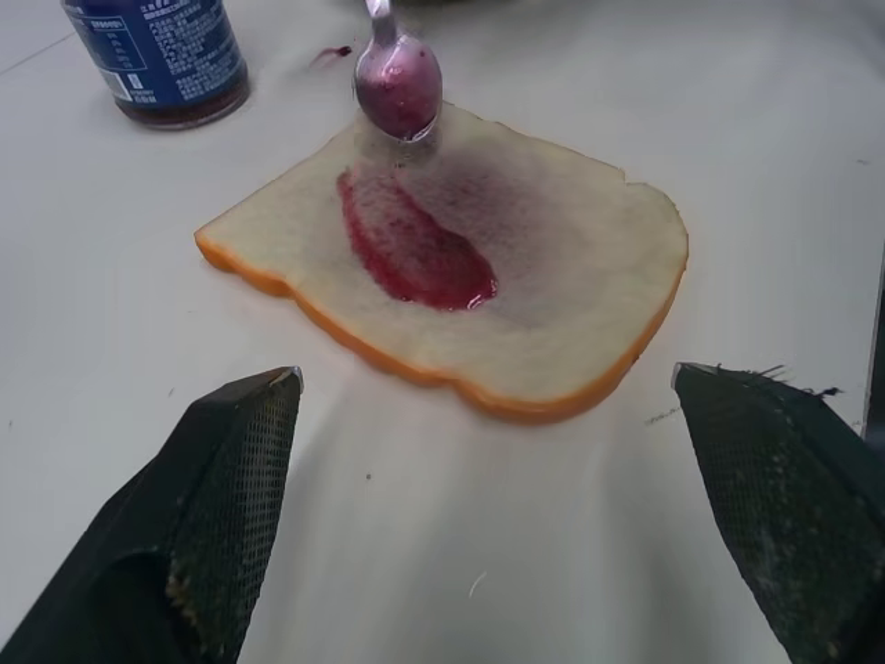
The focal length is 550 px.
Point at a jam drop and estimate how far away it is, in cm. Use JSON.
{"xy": [425, 263], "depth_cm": 15.9}
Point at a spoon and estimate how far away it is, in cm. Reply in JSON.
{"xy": [397, 76], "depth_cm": 17.2}
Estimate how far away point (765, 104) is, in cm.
21.1
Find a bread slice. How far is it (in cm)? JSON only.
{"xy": [555, 275], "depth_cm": 15.3}
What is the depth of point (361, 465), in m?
0.14
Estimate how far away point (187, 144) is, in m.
0.23
